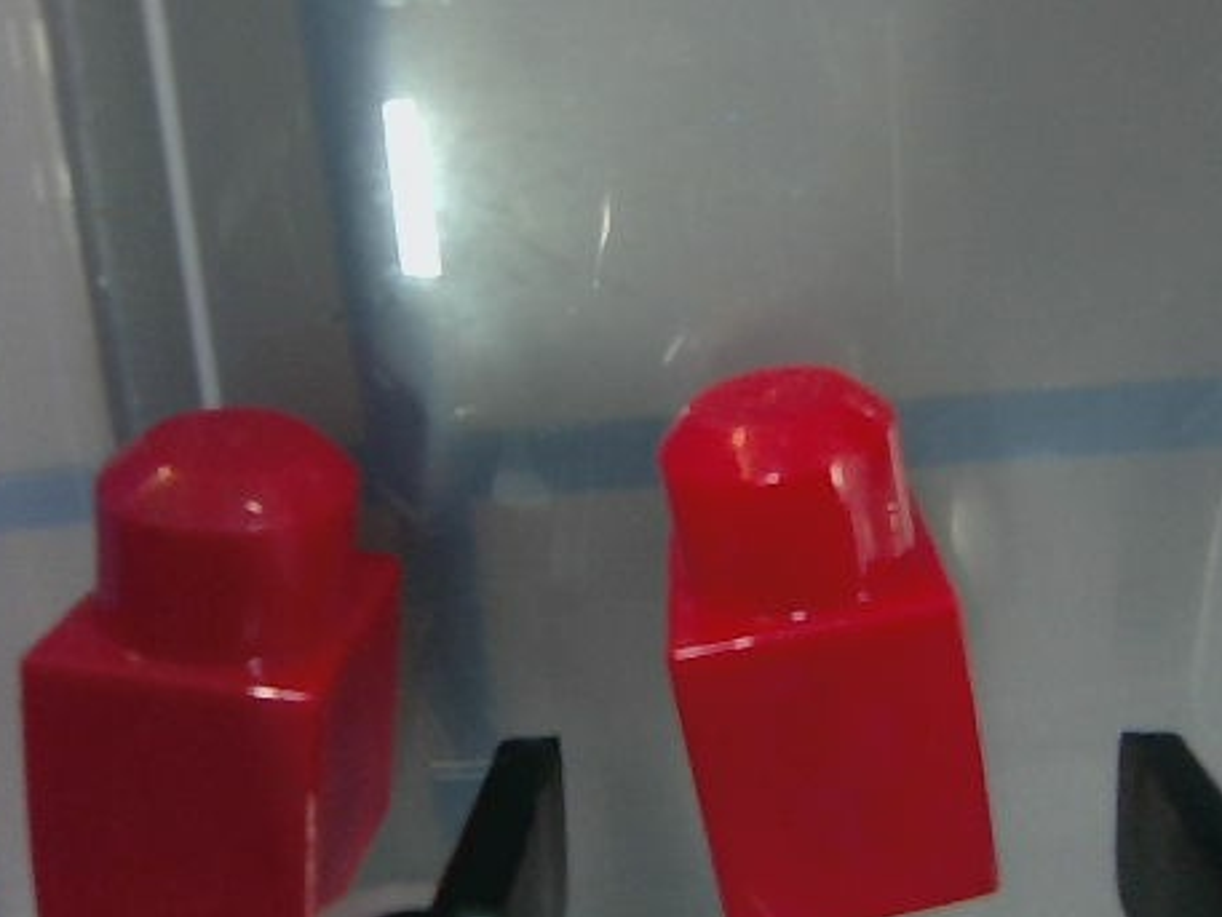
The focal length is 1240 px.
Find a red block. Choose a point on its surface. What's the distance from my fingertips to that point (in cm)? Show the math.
Where the fingertips would meet: at (836, 789), depth ~ 16.0 cm
Red block: at (212, 693), depth ~ 12.5 cm
Forward = object depth - fingertip depth = 12.5 - 16.0 = -3.5 cm
Right of the fingertips ~ -6.5 cm
Down from the fingertips ~ -2.2 cm
Total distance = sqrt(forward**2 + right**2 + down**2) = sqrt((-3.5)**2 + (-6.5)**2 + (-2.2)**2) = 7.7 cm
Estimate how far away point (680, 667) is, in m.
0.13
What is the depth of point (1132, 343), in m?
0.16
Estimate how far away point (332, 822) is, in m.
0.14
